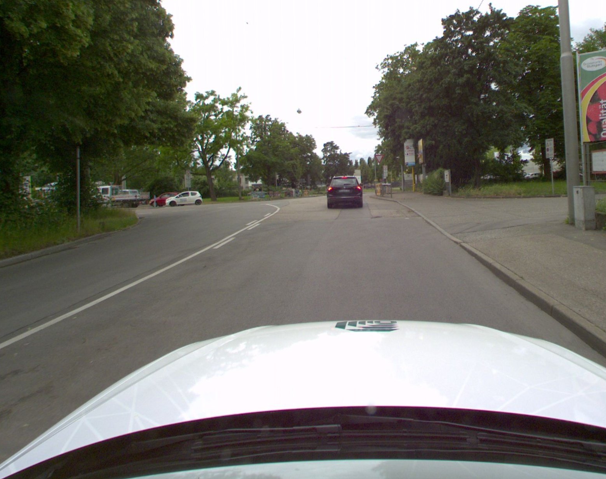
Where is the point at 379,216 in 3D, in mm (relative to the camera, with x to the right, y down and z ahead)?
(2920, -826, 13878)

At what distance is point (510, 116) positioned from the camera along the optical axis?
21.0 m

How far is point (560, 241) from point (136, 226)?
16934 millimetres

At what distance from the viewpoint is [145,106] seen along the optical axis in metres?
17.6

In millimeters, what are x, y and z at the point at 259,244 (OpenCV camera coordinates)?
(-1009, 84, 9679)

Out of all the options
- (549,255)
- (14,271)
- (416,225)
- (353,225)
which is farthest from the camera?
(353,225)

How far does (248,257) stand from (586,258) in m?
6.04

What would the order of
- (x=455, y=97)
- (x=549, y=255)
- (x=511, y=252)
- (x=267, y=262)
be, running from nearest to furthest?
(x=549, y=255)
(x=511, y=252)
(x=267, y=262)
(x=455, y=97)

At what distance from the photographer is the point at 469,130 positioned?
2028 centimetres

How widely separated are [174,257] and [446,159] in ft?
70.1

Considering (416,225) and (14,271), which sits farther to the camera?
(416,225)

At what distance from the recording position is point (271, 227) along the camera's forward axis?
1250cm

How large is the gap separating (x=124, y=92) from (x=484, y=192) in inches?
723

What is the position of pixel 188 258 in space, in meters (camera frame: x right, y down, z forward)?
(-2.32, 0.34, 8.57)

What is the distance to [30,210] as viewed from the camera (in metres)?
13.4

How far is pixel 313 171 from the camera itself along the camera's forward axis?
73.0m

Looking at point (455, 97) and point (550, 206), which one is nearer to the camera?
point (550, 206)

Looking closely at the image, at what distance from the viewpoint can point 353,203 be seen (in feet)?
60.8

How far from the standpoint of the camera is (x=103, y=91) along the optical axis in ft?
53.2

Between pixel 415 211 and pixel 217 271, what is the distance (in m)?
9.83

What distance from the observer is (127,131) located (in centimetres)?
2023

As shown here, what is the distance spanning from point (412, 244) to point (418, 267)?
2.06m
